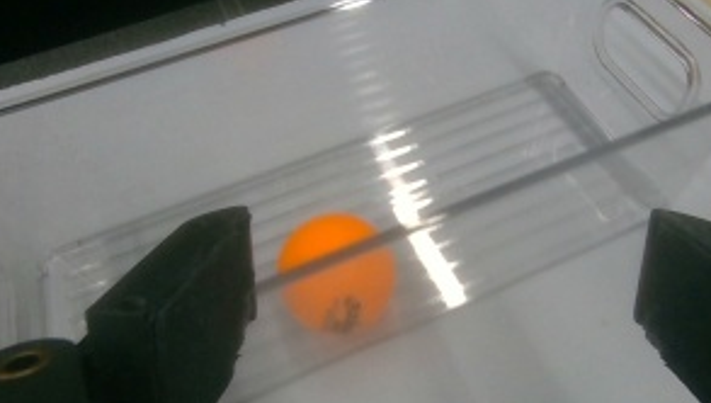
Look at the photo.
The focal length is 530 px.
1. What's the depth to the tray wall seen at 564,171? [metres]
0.140 m
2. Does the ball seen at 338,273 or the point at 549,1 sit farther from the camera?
The point at 549,1
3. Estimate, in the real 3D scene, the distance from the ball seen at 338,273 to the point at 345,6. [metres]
0.103 m
